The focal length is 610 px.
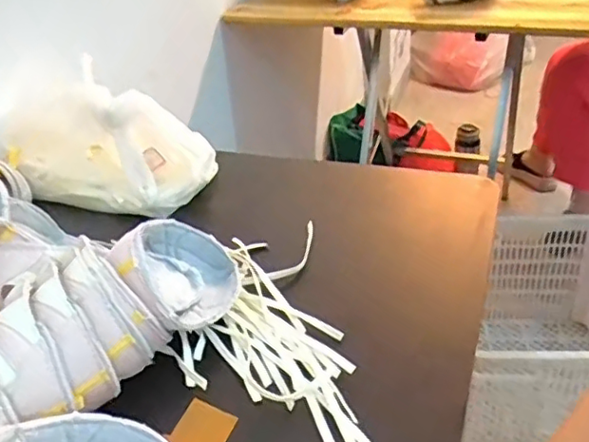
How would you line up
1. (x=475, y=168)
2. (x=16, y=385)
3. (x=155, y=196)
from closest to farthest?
(x=16, y=385) < (x=155, y=196) < (x=475, y=168)

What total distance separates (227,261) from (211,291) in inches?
1.57

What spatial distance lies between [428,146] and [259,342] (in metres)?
1.65

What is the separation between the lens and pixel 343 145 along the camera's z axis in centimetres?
208.8

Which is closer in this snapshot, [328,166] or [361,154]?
[328,166]

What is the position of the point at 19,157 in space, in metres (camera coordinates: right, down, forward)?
(-0.341, -0.079, 0.756)

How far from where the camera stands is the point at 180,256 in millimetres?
574

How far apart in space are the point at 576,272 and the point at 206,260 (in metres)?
1.15

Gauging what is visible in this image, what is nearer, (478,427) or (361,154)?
(478,427)

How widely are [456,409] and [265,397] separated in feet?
0.46

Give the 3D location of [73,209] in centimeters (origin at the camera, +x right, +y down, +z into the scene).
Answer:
(-26.2, -1.3, 72.3)

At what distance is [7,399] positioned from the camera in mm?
390

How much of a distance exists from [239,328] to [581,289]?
1182 mm

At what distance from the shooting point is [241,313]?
542mm

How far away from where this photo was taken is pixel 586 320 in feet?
4.83

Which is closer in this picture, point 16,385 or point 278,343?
point 16,385

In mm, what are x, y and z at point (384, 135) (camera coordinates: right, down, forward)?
(284, -271, 1936)

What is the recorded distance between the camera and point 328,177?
74.3cm

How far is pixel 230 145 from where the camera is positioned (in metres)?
1.41

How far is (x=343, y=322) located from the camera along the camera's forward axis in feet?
1.73

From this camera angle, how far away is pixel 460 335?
482 mm

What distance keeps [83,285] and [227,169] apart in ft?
1.11

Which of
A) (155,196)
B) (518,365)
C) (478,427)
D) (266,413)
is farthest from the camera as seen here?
(478,427)
